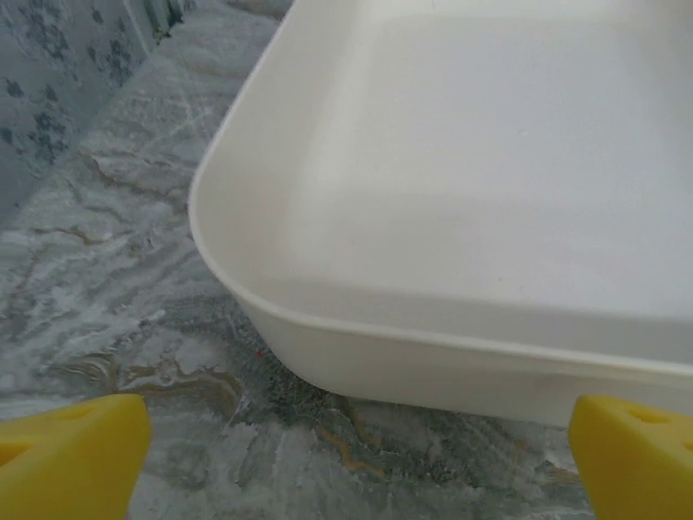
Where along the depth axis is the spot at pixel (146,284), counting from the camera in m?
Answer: 0.203 m
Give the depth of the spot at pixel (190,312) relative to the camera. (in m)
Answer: 0.193 m
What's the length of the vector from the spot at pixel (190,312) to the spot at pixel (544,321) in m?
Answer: 0.155 m
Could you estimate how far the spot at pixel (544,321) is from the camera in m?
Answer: 0.177 m
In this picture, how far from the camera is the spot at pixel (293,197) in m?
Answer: 0.209 m
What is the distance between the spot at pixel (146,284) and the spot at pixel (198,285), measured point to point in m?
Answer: 0.026 m
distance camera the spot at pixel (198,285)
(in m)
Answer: 0.201 m
